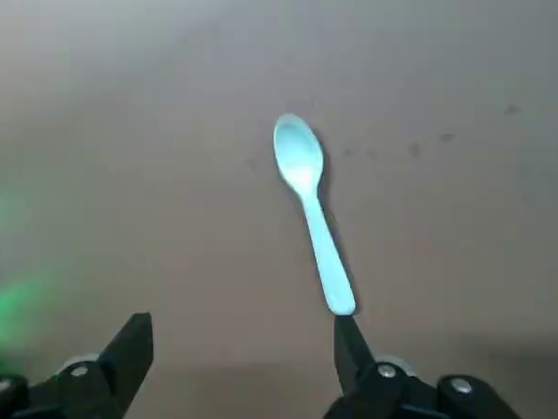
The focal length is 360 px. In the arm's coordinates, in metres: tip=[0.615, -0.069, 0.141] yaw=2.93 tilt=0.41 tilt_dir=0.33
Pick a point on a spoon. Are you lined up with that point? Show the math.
Spoon: pixel (298, 151)
Where the gripper would land: (315, 216)
Gap right in the image ≈ -0.014 m
Gap up in the image ≈ 0.047 m
Image right, in the arm's axes = (cos(yaw), sin(yaw)) = (cos(2.93), sin(2.93)) = (-0.978, 0.210)
Image up, in the arm's axes = (-sin(yaw), cos(yaw)) = (-0.210, -0.978)
Move = gap right × image right + gap up × image up = -0.014 × (-0.978, 0.210) + 0.047 × (-0.210, -0.978) = (0.004, -0.049) m
New position = tip + move = (0.615, -0.069) + (0.004, -0.049) = (0.619, -0.118) m
Distance to move = √(0.004² + (-0.049)²) = 0.049 m
Lined up (within 0.02 m)? 0.049 ≥ 0.02, so no
